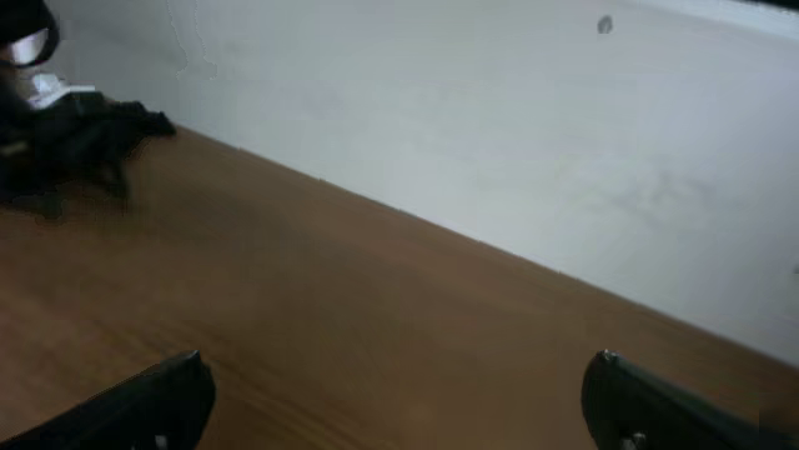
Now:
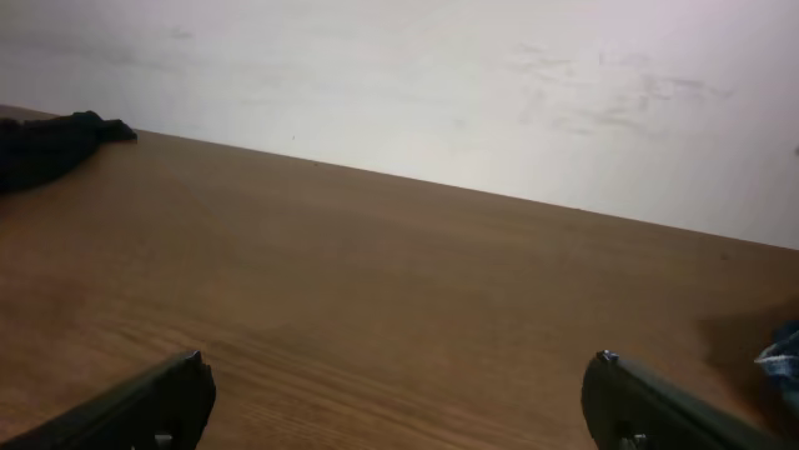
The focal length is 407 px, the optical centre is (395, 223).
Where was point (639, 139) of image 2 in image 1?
[649, 229]
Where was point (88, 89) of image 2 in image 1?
[138, 80]
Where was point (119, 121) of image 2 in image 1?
[161, 114]
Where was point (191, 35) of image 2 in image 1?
[246, 52]
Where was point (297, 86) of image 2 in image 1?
[335, 117]
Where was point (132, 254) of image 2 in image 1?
[159, 258]
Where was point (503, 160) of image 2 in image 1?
[517, 223]
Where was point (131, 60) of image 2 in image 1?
[185, 63]
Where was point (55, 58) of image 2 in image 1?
[115, 47]
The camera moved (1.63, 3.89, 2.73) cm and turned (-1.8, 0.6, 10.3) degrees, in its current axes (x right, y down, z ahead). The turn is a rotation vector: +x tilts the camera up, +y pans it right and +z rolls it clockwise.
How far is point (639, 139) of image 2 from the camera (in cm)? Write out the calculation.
In image 1: (649, 229)
Lens distortion: small
With the camera's turn undone = (649, 229) rotated by (1.8, -0.6, -10.3) degrees = (639, 171)
Shift in y = 171 - 139 = 32 px
Pixels from centre = 171 - 223 = -52 px
Depth = (focal length · move down - pixels from centre · move ahead) / shift = (407 · 3.89 - (-52) · 2.73) / 32 = (1583.23 - (-141.96)) / 32 = 1725.19 / 32 = 53.9 cm
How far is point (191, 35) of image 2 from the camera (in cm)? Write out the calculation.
In image 1: (246, 52)
Lens distortion: small
With the camera's turn undone = (246, 52) rotated by (1.8, -0.6, -10.3) degrees = (209, 67)
Shift in y = 67 - 35 = 32 px
Pixels from centre = 67 - 223 = -156 px
Depth = (focal length · move down - pixels from centre · move ahead) / shift = (407 · 3.89 - (-156) · 2.73) / 32 = (1583.23 - (-425.88)) / 32 = 2009.11 / 32 = 62.8 cm
